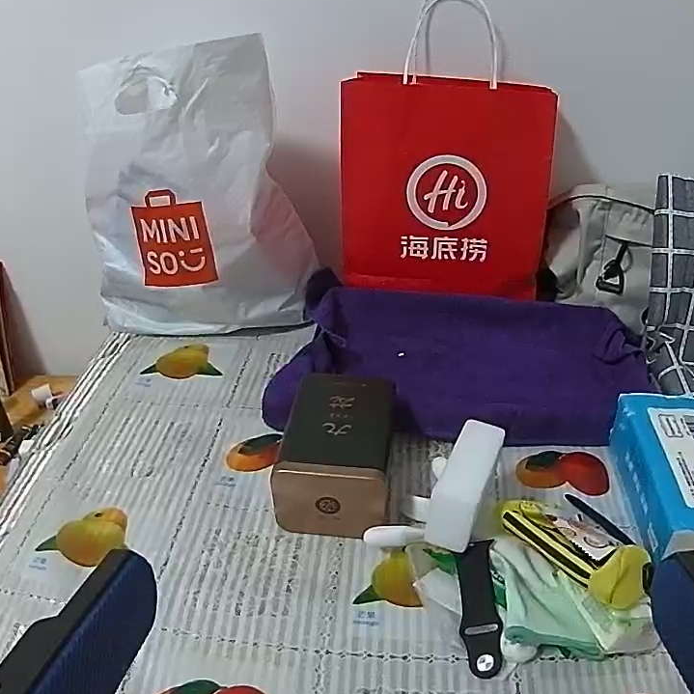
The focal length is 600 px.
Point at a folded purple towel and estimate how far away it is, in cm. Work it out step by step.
Position in the image: (462, 360)
Opposite edges: (297, 351), (649, 372)
Apparent span = √((649 - 297)² + (372 - 351)²) = 353 px
Physical span ≈ 35.1 cm
Depth = focal length × physical span / apparent span = 600 × 35.1 / 353 = 59.7 cm
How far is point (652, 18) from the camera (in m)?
0.590
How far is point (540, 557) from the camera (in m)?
0.378
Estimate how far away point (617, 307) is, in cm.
66.6
